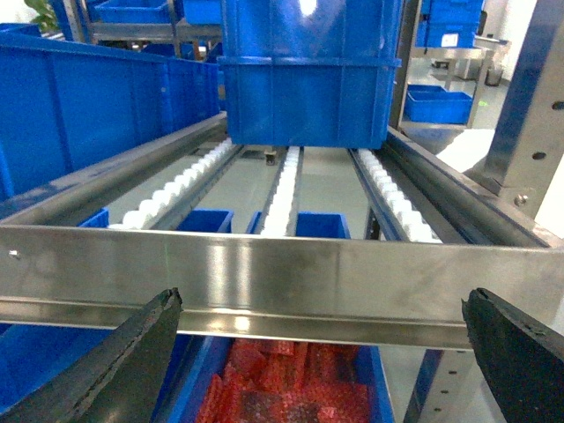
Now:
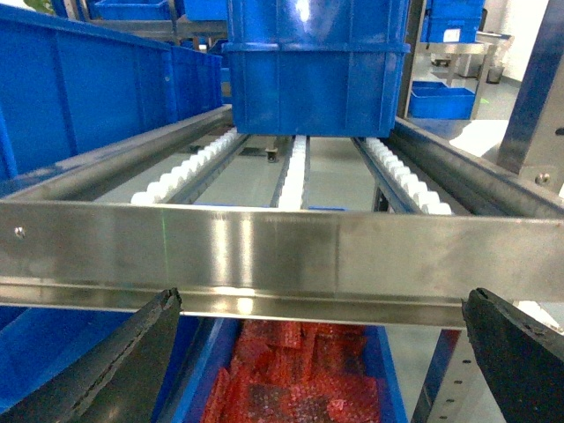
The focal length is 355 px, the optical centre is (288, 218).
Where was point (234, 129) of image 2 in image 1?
[229, 140]
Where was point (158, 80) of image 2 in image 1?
[153, 92]
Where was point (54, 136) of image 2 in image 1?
[49, 153]
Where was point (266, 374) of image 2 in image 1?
[259, 381]
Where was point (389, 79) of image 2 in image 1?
[380, 93]
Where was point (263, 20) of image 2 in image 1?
[257, 34]
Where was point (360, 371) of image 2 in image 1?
[352, 378]
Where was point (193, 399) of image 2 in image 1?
[186, 407]
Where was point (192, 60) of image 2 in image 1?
[188, 70]
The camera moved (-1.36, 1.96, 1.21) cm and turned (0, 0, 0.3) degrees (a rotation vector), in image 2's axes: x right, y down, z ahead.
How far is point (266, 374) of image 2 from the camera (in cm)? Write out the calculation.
Match in image 1: (259, 381)
Lens distortion: small
Corrected for the turn = (259, 381) rotated by (0, 0, -0.3) degrees = (260, 381)
Parallax in y = 381 − 374 = 7 px, too small to triangulate
Depth by eye ≈ 72.2 cm
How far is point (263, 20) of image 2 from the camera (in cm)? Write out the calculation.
Match in image 1: (257, 34)
Lens distortion: small
Corrected for the turn = (257, 34) rotated by (0, 0, -0.3) degrees = (256, 34)
Parallax in y = 34 − 20 = 14 px
Pixels from centre = 34 − 218 = -184 px
Depth = (focal length × move down − pixels from centre × move ahead) / parallax = (355 × 1.96 − (-184) × 1.21) / 14 = (695.8 − (-222.64)) / 14 = 918.44 / 14 = 65.6 cm
